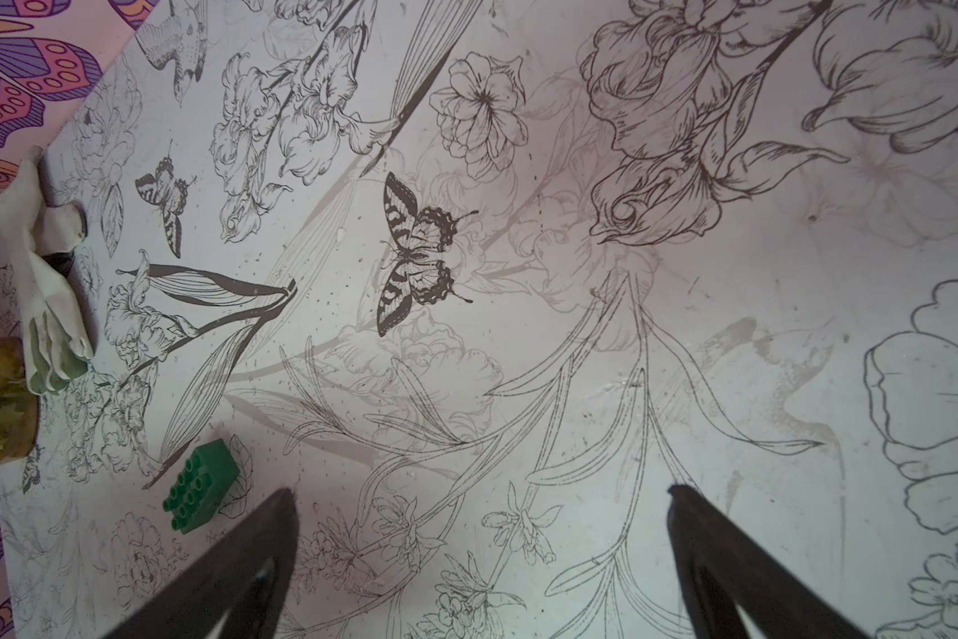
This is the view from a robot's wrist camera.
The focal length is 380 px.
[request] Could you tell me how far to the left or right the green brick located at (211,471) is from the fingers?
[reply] I'd say 0.20 m to the left.
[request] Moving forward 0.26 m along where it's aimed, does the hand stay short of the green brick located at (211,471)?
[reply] no
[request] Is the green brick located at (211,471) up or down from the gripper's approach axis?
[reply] It's down.
